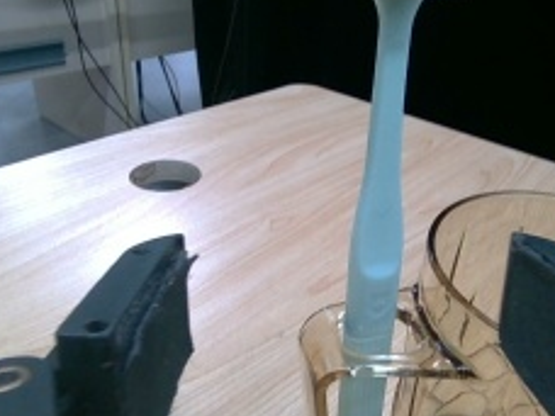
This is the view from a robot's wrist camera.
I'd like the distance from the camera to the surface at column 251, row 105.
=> about 51.0 centimetres
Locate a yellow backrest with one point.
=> no yellow backrest in view
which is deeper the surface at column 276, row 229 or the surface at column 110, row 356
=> the surface at column 276, row 229
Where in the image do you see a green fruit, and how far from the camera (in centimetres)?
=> can't see any green fruit
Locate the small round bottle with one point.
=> no small round bottle in this image
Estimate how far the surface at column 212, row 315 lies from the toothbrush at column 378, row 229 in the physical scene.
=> about 15.9 centimetres
